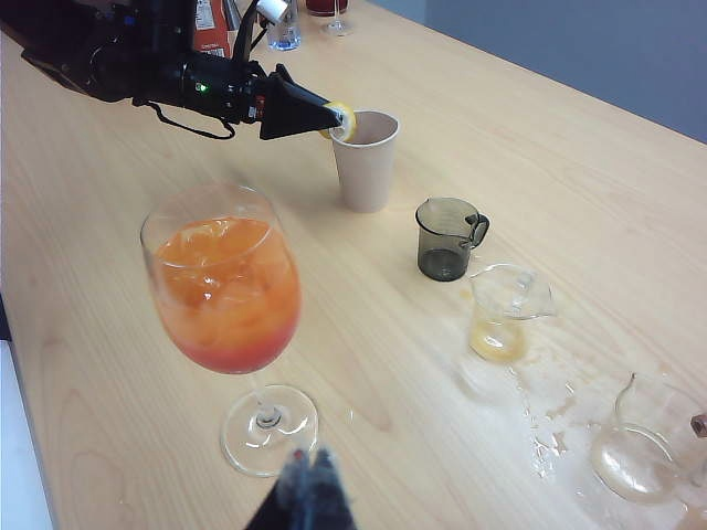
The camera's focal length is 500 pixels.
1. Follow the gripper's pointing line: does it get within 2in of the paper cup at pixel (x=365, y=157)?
No
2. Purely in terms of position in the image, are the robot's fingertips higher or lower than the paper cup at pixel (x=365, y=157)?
Lower
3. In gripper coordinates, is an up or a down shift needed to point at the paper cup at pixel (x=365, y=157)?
Down
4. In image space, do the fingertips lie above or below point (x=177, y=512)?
Above
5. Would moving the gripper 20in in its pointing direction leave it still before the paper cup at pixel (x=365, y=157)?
No
